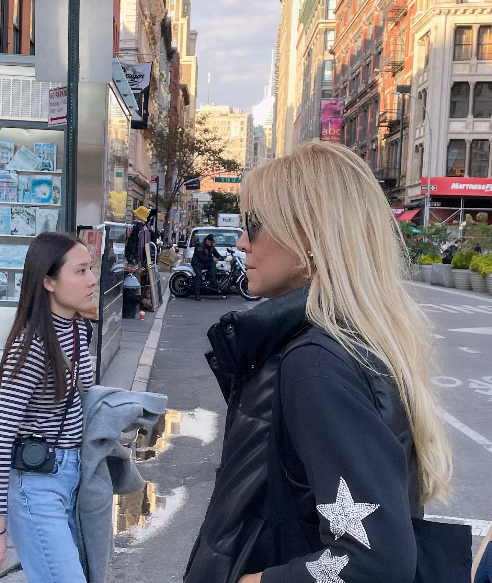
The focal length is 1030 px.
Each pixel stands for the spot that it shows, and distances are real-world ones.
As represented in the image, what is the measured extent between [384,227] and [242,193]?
0.29 m

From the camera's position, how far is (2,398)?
10.9 feet

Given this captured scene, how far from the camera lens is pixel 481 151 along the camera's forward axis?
65494mm

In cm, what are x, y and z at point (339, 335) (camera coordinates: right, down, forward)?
(16, 8, 175)

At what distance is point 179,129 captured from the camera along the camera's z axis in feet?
199

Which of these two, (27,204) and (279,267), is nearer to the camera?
(279,267)

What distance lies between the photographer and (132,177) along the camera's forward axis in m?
52.5

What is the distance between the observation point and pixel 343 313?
1.81 meters

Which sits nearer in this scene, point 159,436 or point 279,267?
point 279,267

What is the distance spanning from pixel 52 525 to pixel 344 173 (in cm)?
188

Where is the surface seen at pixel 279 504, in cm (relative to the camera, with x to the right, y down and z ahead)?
(6, 36, 175)

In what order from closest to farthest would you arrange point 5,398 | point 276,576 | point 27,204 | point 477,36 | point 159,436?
1. point 276,576
2. point 5,398
3. point 159,436
4. point 27,204
5. point 477,36

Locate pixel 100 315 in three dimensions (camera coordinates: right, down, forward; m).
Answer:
(-1.48, 0.25, 10.46)

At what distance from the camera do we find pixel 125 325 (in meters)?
18.9

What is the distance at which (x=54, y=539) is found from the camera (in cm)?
329

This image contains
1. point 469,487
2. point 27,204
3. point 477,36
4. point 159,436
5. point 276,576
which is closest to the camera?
point 276,576

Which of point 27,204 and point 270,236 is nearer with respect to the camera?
point 270,236

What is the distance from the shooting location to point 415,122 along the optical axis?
231 ft

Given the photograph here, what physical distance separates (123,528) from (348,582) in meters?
4.77

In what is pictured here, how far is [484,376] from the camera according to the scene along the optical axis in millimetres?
13283

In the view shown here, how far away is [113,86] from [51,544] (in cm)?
915

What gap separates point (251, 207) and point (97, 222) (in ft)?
25.7

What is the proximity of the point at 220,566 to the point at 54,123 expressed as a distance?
6.80 m
